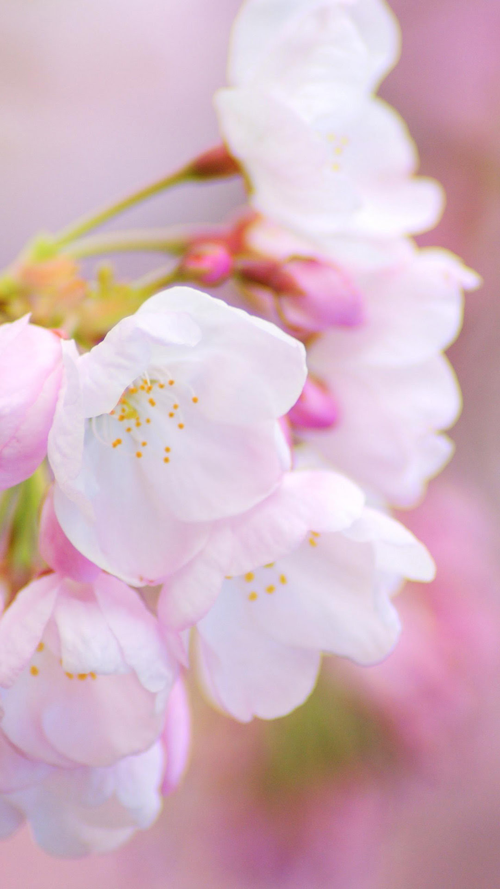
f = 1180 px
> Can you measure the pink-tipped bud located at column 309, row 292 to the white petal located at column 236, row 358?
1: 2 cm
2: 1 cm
1: 2 cm
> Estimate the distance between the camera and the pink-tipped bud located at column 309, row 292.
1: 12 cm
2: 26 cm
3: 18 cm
1: 12 cm
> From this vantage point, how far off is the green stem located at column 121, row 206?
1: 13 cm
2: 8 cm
1: 13 cm
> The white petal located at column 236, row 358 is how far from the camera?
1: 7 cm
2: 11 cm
2: 11 cm
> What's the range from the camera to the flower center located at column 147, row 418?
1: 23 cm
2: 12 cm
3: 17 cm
2: 12 cm
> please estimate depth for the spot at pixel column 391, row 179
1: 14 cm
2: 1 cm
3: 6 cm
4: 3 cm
1: 14 cm
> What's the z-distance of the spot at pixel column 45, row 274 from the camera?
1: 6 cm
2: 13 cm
2: 13 cm
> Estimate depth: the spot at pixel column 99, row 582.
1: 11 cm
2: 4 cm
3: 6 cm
1: 11 cm
